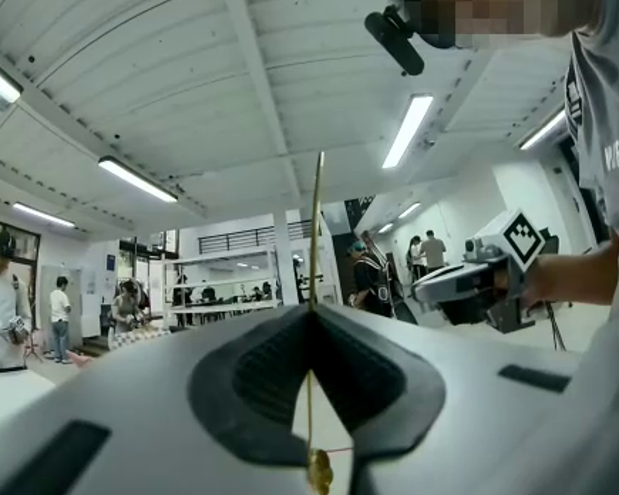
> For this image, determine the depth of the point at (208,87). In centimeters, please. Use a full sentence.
In this image, the depth of the point at (208,87) is roughly 131.3 centimeters.
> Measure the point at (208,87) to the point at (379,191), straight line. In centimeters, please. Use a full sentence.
The direct distance between the point at (208,87) and the point at (379,191) works out to 325.1 centimeters.
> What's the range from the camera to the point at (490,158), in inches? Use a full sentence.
The point at (490,158) has a depth from the camera of 109.5 inches.
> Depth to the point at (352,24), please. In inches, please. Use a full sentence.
The estimated depth of the point at (352,24) from the camera is 38.0 inches.
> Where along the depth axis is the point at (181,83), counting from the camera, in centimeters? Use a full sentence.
The distance between the lens and the point at (181,83) is 120.3 centimeters.
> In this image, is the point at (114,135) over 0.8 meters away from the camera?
yes
